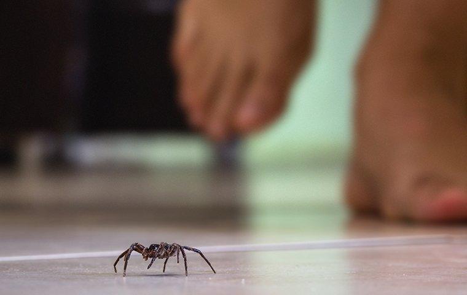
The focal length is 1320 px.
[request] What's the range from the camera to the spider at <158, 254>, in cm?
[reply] Approx. 49.8 centimeters
